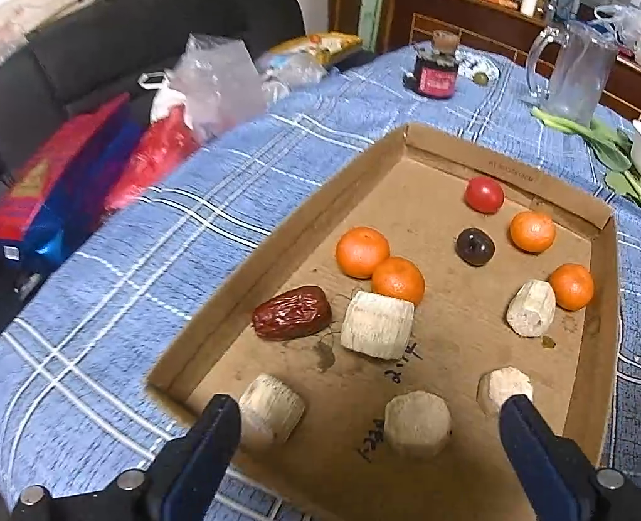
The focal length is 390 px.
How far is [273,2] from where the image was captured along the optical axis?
3.616ft

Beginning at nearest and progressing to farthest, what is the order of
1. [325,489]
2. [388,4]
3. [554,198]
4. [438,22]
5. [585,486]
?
1. [585,486]
2. [325,489]
3. [554,198]
4. [438,22]
5. [388,4]

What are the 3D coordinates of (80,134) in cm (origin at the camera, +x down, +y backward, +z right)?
(-24.3, -59.7, -45.6)

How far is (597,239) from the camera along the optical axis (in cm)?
27.0

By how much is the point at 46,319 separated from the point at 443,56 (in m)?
0.508

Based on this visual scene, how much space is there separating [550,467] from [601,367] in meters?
0.155

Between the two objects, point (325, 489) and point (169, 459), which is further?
point (325, 489)

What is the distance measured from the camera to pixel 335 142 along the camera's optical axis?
1.193 feet

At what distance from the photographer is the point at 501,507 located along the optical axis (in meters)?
0.146

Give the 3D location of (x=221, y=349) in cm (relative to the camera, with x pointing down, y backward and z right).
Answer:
(4.8, -20.7, -5.6)

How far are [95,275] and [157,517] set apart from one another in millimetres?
213

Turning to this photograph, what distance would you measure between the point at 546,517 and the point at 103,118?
774 millimetres

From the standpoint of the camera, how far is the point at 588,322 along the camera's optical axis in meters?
0.217

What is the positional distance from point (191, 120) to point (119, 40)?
1.388ft

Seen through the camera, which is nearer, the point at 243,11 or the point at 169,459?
the point at 169,459

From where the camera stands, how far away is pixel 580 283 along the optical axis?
0.712ft

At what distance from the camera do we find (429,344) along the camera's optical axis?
21.2 centimetres

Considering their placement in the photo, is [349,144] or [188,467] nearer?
[188,467]

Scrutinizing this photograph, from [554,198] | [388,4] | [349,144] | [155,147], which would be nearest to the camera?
[554,198]

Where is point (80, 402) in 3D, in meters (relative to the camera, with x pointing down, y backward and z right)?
(0.073, -0.172, -0.135)

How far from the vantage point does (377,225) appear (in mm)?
283

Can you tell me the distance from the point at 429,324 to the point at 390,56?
0.499m

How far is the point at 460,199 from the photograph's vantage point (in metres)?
0.309
